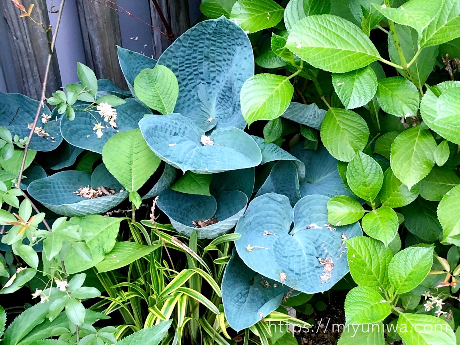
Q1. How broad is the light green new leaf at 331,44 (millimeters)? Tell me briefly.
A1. For the light green new leaf at 331,44, the width is 93mm.

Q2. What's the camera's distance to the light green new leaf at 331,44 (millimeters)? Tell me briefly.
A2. From the viewpoint of this photo, the light green new leaf at 331,44 is 870mm away.

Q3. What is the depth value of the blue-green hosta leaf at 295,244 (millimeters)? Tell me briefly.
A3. Looking through the camera, the blue-green hosta leaf at 295,244 is about 924mm away.

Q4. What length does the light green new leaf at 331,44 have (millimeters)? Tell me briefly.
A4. The estimate for the length of the light green new leaf at 331,44 is 161mm.

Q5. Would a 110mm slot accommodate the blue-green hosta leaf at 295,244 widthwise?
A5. No

